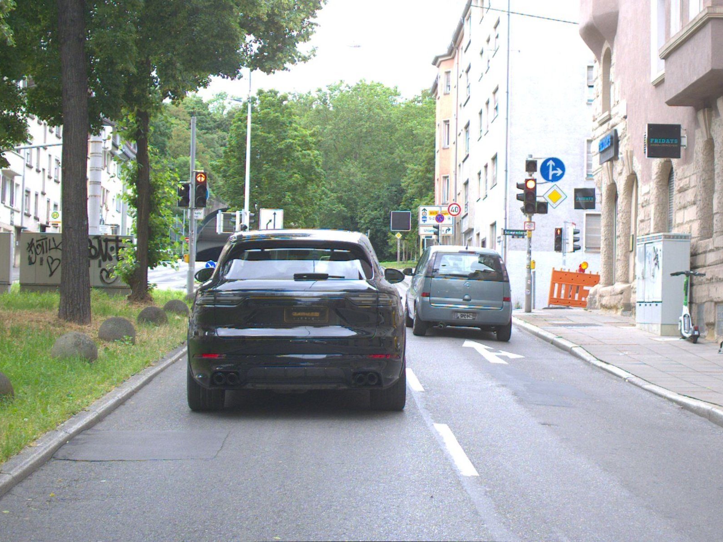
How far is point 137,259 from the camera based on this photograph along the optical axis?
3247 cm

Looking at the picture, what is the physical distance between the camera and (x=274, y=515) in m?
8.71

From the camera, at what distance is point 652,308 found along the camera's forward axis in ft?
93.6

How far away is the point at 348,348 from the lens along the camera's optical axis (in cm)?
1313

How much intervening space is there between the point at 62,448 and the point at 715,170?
18343 millimetres

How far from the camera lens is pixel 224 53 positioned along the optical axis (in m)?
23.8

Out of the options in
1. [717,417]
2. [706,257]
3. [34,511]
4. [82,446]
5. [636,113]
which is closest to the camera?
[34,511]

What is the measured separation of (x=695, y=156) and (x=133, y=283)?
11.9 meters

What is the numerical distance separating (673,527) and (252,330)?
512 cm

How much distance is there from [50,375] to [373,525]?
6.50 m

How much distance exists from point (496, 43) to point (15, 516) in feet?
199

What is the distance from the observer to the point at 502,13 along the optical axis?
65.6 meters

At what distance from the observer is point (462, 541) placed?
802 cm

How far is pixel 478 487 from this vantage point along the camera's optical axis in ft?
32.3

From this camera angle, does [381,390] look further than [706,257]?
No

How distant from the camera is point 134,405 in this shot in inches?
571

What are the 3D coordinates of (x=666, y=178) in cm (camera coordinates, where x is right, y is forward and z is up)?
(613, 3109, 186)

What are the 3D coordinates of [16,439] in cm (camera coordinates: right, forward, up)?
(-240, 1076, -116)

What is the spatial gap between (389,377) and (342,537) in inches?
213

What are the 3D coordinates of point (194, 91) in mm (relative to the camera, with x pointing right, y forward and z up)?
(-2977, 27598, 3180)

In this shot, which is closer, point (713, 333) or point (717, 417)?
point (717, 417)

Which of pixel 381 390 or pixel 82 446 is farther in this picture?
pixel 381 390

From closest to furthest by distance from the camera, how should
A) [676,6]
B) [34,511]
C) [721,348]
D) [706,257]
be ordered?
[34,511], [721,348], [706,257], [676,6]
